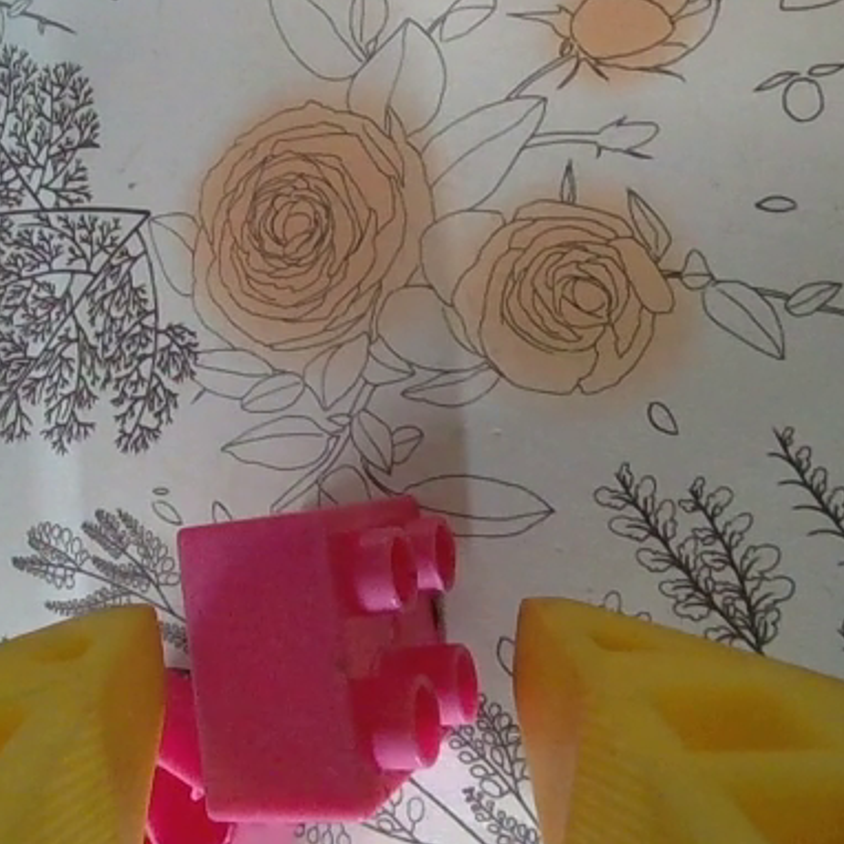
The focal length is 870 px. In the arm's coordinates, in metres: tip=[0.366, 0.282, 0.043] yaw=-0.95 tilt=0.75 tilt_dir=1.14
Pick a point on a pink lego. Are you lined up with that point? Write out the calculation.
Pink lego: at (330, 679)
Spot straight below the gripper: (340, 643)
Gap right in the image ≈ 0.001 m
Gap up in the image ≈ -0.002 m
Image right, in the arm's axes = (cos(yaw), sin(yaw)) = (cos(-0.95), sin(-0.95)) = (0.582, -0.813)
Image up, in the arm's axes = (-sin(yaw), cos(yaw)) = (0.813, 0.582)
Move = gap right · image right + gap up · image up = 0.001 · (0.582, -0.813) + (-0.002) · (0.813, 0.582) = (-0.001, -0.002) m
Target = tip + move = (0.366, 0.282) + (-0.001, -0.002) = (0.365, 0.280) m
Distance to move = √((-0.001)² + (-0.002)²) = 0.002 m
Lined up (within 0.02 m)? 0.002 < 0.02, so yes
